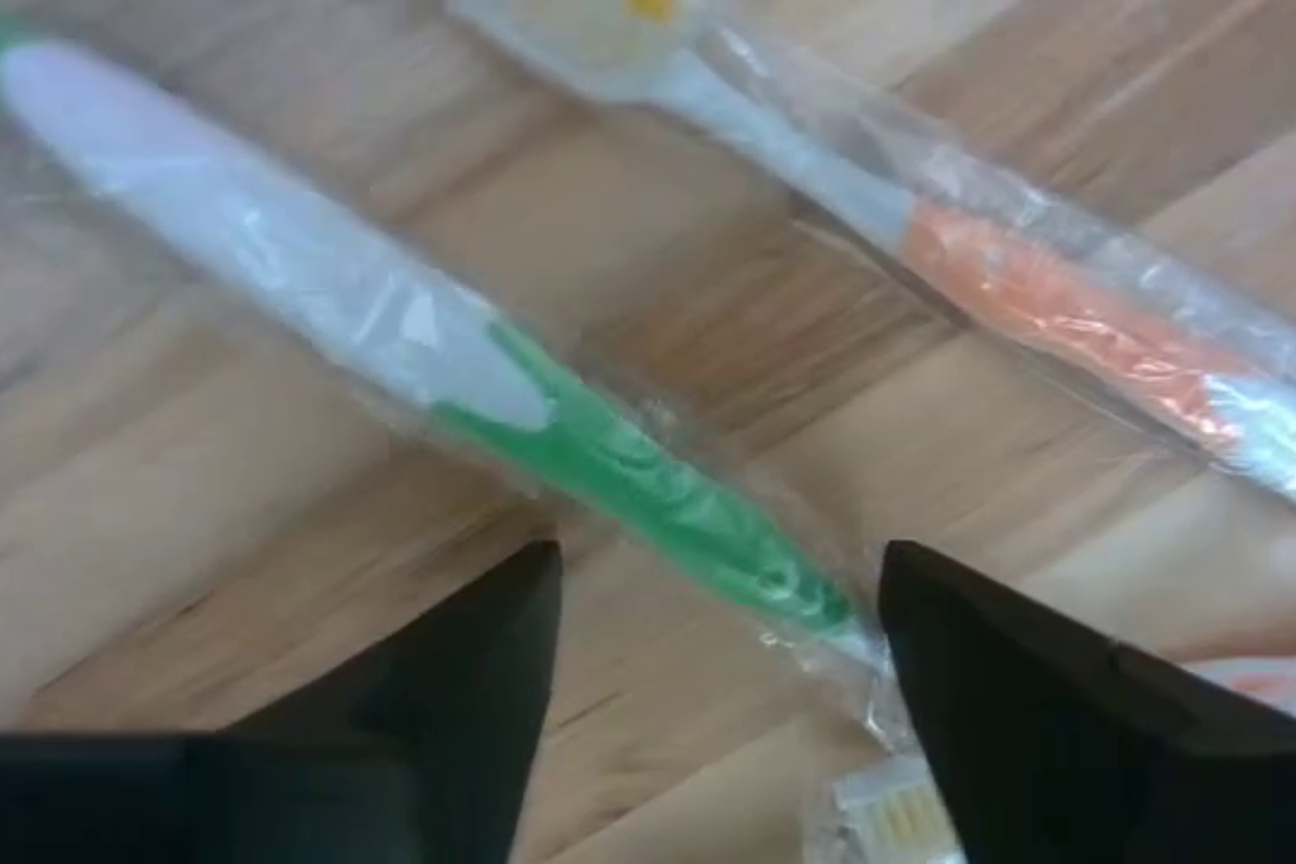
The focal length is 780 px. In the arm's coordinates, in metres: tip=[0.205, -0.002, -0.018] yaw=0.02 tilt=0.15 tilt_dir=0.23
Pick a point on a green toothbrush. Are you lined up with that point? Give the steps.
Green toothbrush: at (394, 320)
Spot straight below the gripper: (734, 575)
Error right in the image ≈ -0.041 m
Error up in the image ≈ 0.038 m
Image right, in the arm's axes = (cos(yaw), sin(yaw)) = (cos(0.02), sin(0.02)) = (1.000, 0.020)
Image up, in the arm's axes = (-sin(yaw), cos(yaw)) = (-0.020, 1.000)
Move = error right × image right + error up × image up = -0.041 × (1.000, 0.020) + 0.038 × (-0.020, 1.000) = (-0.042, 0.037) m
Target = tip + move = (0.205, -0.002) + (-0.042, 0.037) = (0.163, 0.035) m
Distance to move = √((-0.042)² + 0.037²) = 0.056 m
Lined up (within 0.02 m)? 0.056 ≥ 0.02, so no
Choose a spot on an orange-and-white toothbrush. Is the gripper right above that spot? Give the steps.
Orange-and-white toothbrush: at (613, 46)
Spot straight below the gripper: (734, 575)
Error right in the image ≈ -0.016 m
Error up in the image ≈ 0.066 m
Image right, in the arm's axes = (cos(yaw), sin(yaw)) = (cos(0.02), sin(0.02)) = (1.000, 0.020)
Image up, in the arm's axes = (-sin(yaw), cos(yaw)) = (-0.020, 1.000)
Move = error right × image right + error up × image up = -0.016 × (1.000, 0.020) + 0.066 × (-0.020, 1.000) = (-0.017, 0.066) m
Target = tip + move = (0.205, -0.002) + (-0.017, 0.066) = (0.188, 0.064) m
Distance to move = √((-0.017)² + 0.066²) = 0.068 m
Lined up (within 0.02 m)? 0.068 ≥ 0.02, so no
